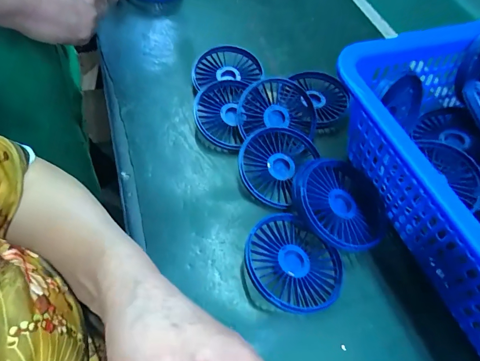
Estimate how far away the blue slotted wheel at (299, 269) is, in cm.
29.5
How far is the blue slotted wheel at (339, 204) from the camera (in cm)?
32.6
